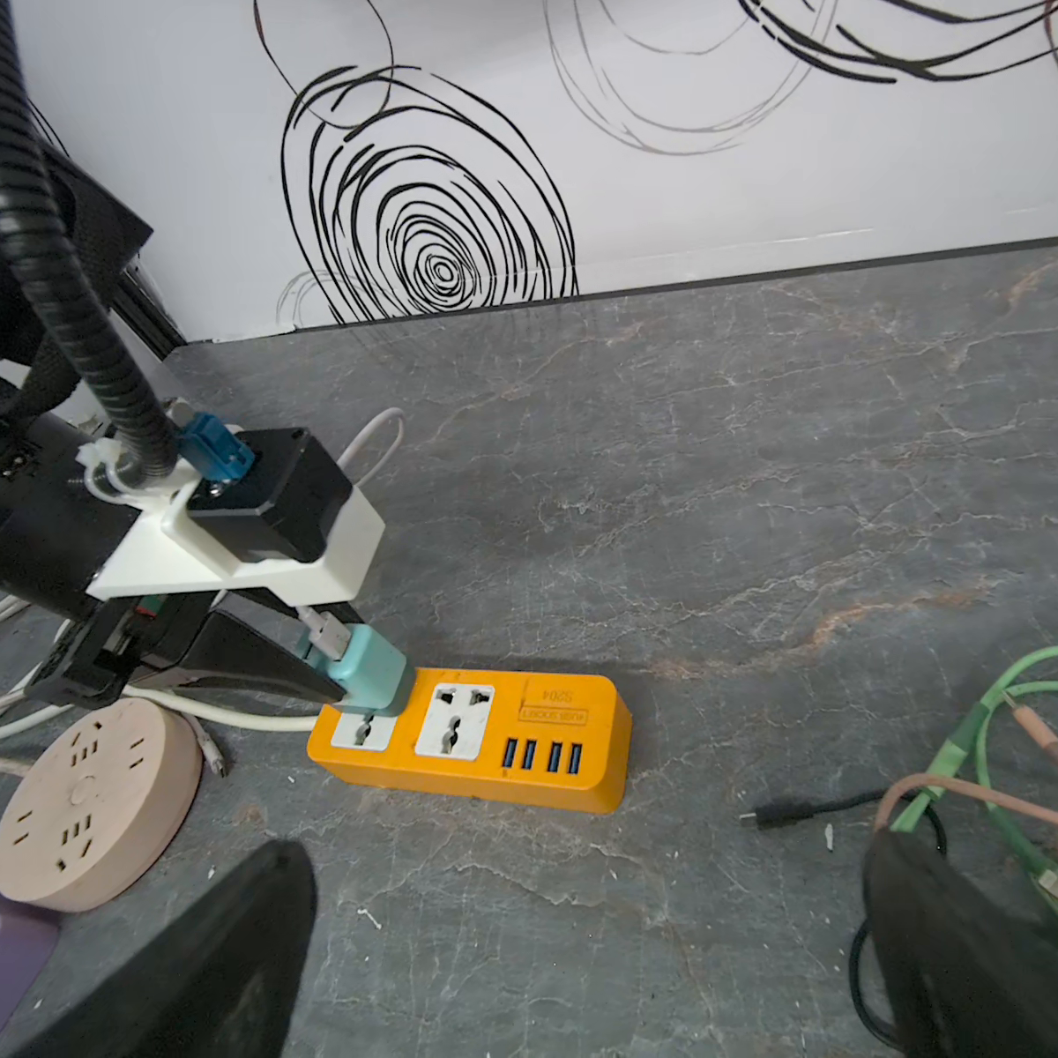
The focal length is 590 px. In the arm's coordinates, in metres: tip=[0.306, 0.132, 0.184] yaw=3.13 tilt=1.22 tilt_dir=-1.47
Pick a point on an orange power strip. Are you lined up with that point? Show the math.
Orange power strip: pixel (496, 736)
Going straight down, the gripper lands at: (720, 991)
Error right in the image ~ -0.084 m
Error up in the image ~ 0.089 m
Image right, in the arm's axes = (cos(yaw), sin(yaw)) = (cos(3.13), sin(3.13)) = (-1.000, 0.012)
Image up, in the arm's axes = (-sin(yaw), cos(yaw)) = (-0.012, -1.000)
Move = error right * image right + error up * image up = -0.084 * (-1.000, 0.012) + 0.089 * (-0.012, -1.000) = (0.083, -0.090) m
New position = tip + move = (0.306, 0.132) + (0.083, -0.090) = (0.389, 0.042) m
Length of the move = sqrt(0.083**2 + (-0.090)**2) = 0.122 m
Lined up (within 0.02 m)? 0.122 >= 0.02, so no
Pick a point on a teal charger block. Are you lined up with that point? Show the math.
Teal charger block: pixel (373, 674)
Going straight down, the gripper lands at: (720, 991)
Error right in the image ~ -0.134 m
Error up in the image ~ 0.110 m
Image right, in the arm's axes = (cos(yaw), sin(yaw)) = (cos(3.13), sin(3.13)) = (-1.000, 0.012)
Image up, in the arm's axes = (-sin(yaw), cos(yaw)) = (-0.012, -1.000)
Move = error right * image right + error up * image up = -0.134 * (-1.000, 0.012) + 0.110 * (-0.012, -1.000) = (0.133, -0.112) m
New position = tip + move = (0.306, 0.132) + (0.133, -0.112) = (0.439, 0.020) m
Length of the move = sqrt(0.133**2 + (-0.112)**2) = 0.174 m
Lined up (within 0.02 m)? 0.174 >= 0.02, so no
